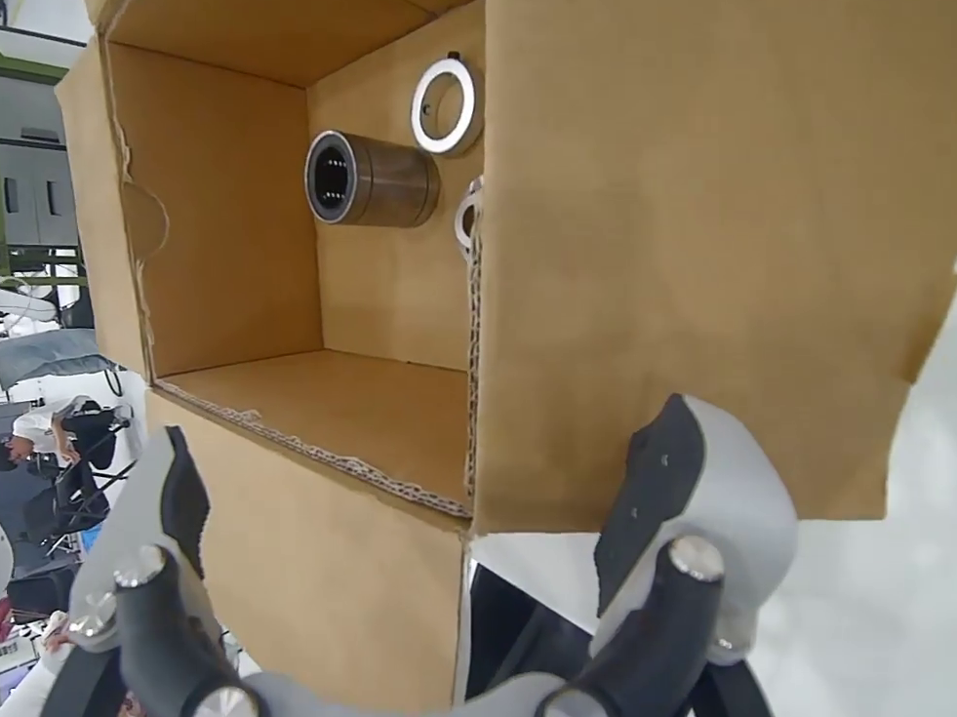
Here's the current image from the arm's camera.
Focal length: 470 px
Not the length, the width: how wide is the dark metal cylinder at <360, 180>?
approximately 4.6 cm
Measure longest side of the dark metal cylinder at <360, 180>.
approximately 8.3 cm
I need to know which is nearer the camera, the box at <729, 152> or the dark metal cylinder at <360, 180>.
the box
